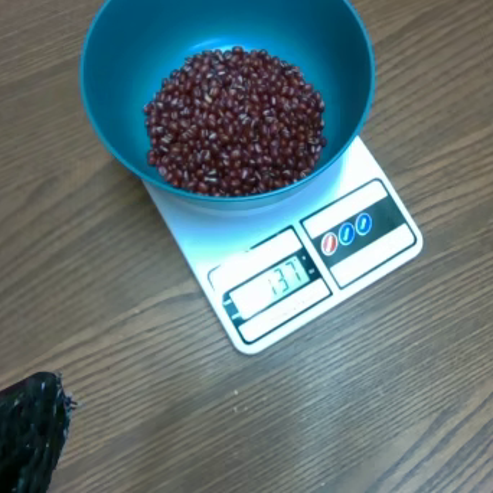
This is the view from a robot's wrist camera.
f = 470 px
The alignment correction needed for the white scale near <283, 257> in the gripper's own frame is 0.8 cm left and 8.3 cm down.
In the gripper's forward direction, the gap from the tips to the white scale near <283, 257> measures 21.1 cm.
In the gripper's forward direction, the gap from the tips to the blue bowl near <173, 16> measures 27.6 cm.
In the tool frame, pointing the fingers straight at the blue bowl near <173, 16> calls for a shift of 8.2 cm left and 6.6 cm up.
